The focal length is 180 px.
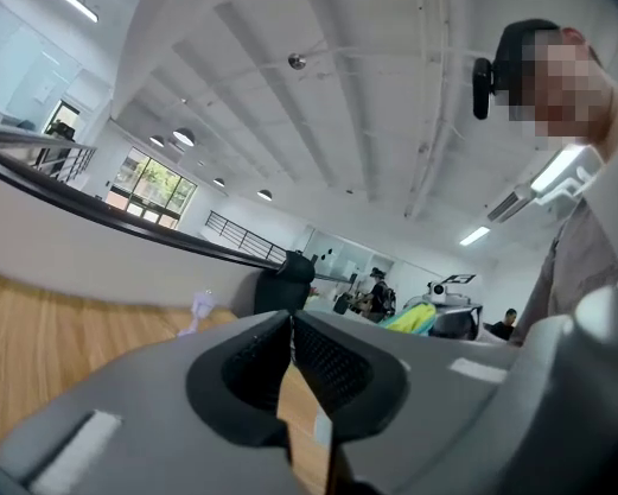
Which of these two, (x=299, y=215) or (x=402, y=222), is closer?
(x=402, y=222)

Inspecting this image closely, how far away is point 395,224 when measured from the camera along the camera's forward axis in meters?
5.18

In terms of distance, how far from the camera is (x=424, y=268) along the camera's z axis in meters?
4.62

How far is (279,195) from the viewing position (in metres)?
6.18

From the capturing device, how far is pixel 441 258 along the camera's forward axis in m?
4.45

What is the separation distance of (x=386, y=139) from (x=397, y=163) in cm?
70.1

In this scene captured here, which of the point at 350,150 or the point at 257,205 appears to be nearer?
the point at 350,150

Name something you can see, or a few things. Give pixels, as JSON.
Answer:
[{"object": "pouch", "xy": [431, 318]}]

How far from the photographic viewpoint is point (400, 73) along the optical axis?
153.1cm

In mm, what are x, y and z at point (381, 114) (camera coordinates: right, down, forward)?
(1246, -2142, 2384)

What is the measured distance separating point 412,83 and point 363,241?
4.27 m

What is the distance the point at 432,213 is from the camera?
169.72 inches

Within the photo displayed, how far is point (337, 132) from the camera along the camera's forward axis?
3359 mm

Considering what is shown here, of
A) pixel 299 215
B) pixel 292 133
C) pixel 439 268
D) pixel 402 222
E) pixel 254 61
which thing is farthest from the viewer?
pixel 299 215

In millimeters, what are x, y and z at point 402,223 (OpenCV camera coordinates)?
(2861, -670, 5133)

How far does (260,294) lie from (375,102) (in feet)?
10.16

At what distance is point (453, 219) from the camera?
13.131 ft

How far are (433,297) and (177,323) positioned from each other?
2.421 feet
